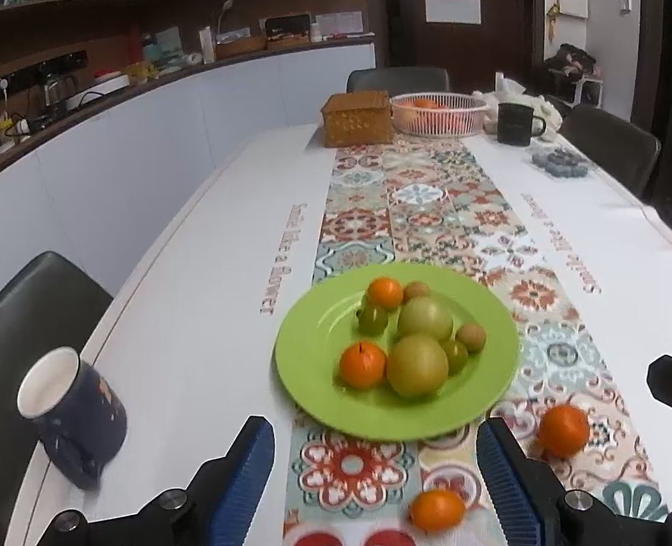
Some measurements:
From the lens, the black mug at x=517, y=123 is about 78.6 cm away.
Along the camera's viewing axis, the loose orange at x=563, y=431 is 22.2 cm out.
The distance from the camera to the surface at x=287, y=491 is 25.1 cm.
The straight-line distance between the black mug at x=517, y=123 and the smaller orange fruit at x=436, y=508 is 84.3 cm.
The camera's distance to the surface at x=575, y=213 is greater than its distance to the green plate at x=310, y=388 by 22.6 cm.
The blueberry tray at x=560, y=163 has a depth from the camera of 65.6 cm.
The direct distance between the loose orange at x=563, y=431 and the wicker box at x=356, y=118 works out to 78.3 cm.
